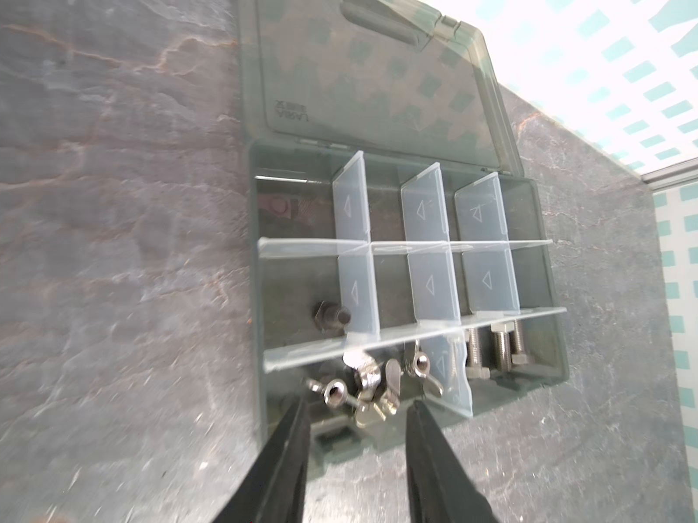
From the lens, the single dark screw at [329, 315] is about 0.224 m away.
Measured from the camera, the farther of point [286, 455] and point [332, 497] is point [332, 497].
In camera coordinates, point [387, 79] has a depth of 0.302 m.
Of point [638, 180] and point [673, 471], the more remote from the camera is point [638, 180].
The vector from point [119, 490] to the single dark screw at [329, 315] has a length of 0.153 m.
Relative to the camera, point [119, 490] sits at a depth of 0.175 m.
